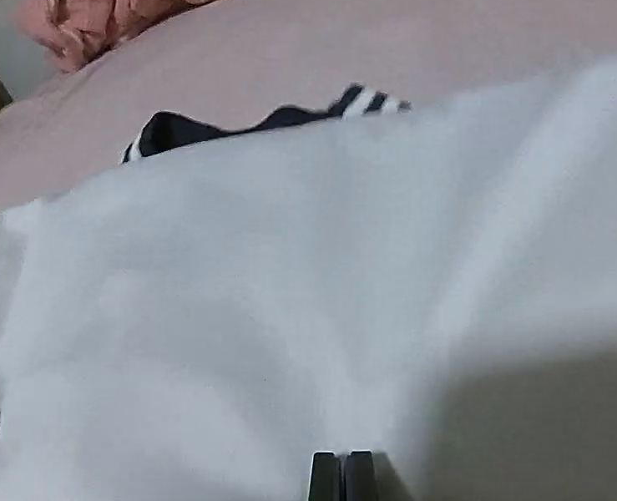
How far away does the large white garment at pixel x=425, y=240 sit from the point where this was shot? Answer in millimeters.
159 millimeters.
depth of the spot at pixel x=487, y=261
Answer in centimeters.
Close to 14.3 centimeters.
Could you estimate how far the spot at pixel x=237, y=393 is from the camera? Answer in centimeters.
About 14.4 centimeters.
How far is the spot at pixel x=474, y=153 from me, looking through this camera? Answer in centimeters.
Close to 17.4 centimeters.
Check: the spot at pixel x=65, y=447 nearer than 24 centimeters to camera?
yes
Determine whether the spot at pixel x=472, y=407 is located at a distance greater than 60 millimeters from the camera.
yes
